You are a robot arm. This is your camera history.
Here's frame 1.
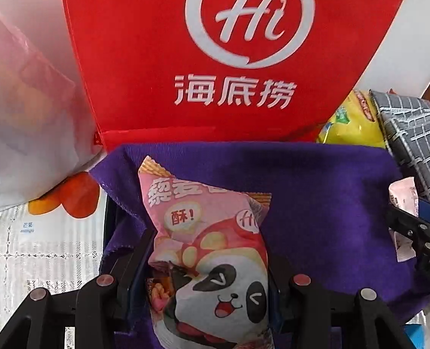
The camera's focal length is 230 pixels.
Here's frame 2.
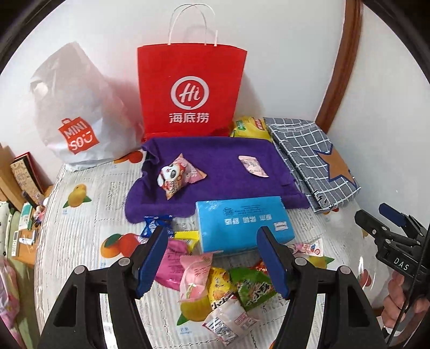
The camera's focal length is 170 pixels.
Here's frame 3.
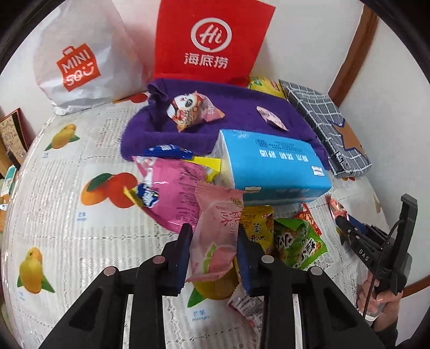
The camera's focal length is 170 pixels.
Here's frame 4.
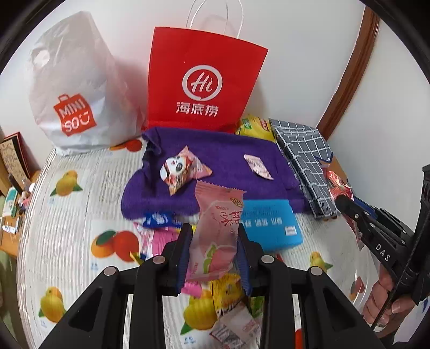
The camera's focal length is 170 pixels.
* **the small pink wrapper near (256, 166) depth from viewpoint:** 371 mm
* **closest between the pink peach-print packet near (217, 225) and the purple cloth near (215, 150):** the pink peach-print packet
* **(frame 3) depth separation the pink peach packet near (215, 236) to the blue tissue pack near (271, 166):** 81 mm
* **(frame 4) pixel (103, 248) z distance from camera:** 201 mm
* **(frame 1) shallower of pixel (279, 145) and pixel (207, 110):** pixel (207, 110)
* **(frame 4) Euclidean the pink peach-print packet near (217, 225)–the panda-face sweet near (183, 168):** 191 mm
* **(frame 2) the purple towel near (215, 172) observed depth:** 385 mm
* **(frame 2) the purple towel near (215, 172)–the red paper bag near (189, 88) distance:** 202 mm
